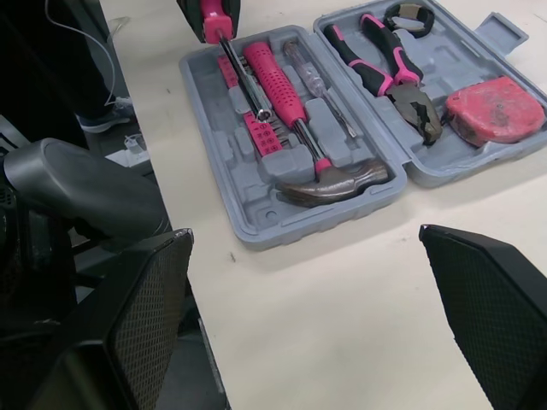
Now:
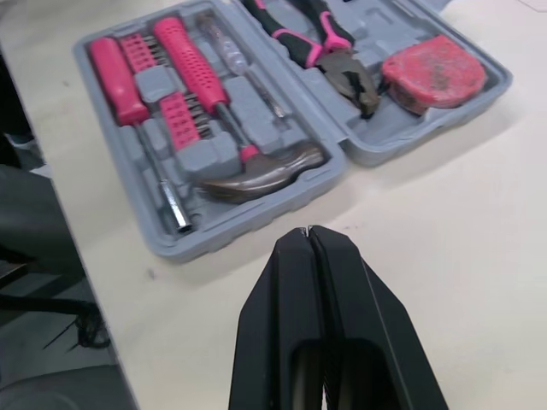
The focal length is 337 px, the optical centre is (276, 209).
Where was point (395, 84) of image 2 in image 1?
[457, 117]
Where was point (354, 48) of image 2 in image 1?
[421, 81]
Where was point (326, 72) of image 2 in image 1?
[395, 101]
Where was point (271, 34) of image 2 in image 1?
[348, 63]
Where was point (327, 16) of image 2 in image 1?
[400, 51]
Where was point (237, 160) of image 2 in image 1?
[312, 169]
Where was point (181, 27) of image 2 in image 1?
[269, 51]
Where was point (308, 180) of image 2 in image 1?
[374, 194]
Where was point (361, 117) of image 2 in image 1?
[423, 143]
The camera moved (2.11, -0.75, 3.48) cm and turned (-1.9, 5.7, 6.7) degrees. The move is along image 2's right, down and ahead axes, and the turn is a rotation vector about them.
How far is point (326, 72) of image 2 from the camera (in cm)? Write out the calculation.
In image 1: (395, 101)
Lens distortion: small
Without the rotation = (395, 101) rotated by (1.9, -5.7, -6.7) degrees = (346, 81)
Shift in x = 346 - 326 = 20 px
Pixels from centre = 346 - 276 = 70 px
Depth = (focal length * move right - pixels from centre * move ahead) / shift = (337 * 2.11 - 70 * 3.48) / 20 = (711.07 - 243.6) / 20 = 467.47 / 20 = 23.4 cm
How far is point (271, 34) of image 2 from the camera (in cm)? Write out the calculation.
In image 1: (348, 63)
Lens distortion: small
Without the rotation = (348, 63) rotated by (1.9, -5.7, -6.7) degrees = (296, 46)
Shift in x = 296 - 271 = 25 px
Pixels from centre = 296 - 276 = 20 px
Depth = (focal length * move right - pixels from centre * move ahead) / shift = (337 * 2.11 - 20 * 3.48) / 25 = (711.07 - 69.6) / 25 = 641.47 / 25 = 25.7 cm
